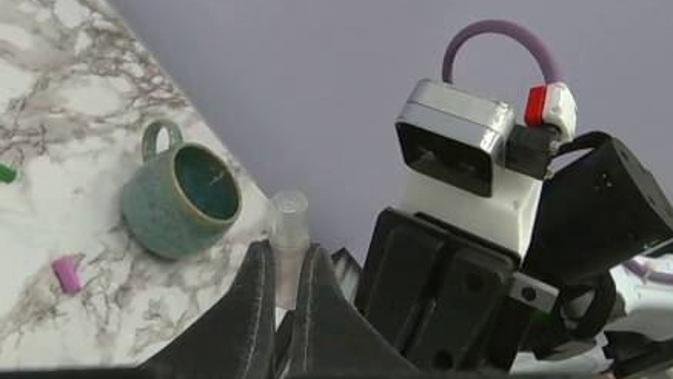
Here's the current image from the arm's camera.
Is it correct to say that the tiny pink-magenta plastic pen cap at pixel (66,275) sits nearer to the camera than the pale translucent stub?
no

If a photographer sorted just the pale translucent stub and the glazed teal ceramic mug into near and far layers, would the pale translucent stub go in the background or the foreground?
the foreground

Suppose someone mistakenly exchanged the positions of the pale translucent stub and the glazed teal ceramic mug. Would the pale translucent stub end up on the right or left of the glazed teal ceramic mug from this camera's view?
left

Looking at a transparency of this image from its reverse side, is the tiny pink-magenta plastic pen cap at pixel (66,275) to the right or left?
right

If a scanner read this picture from top to bottom, which of the pale translucent stub or the tiny pink-magenta plastic pen cap at pixel (66,275) would get scanned first?
the pale translucent stub

A sideways reach starts at the pale translucent stub and ends at the tiny pink-magenta plastic pen cap at pixel (66,275). Which image direction is that, right or left?
left

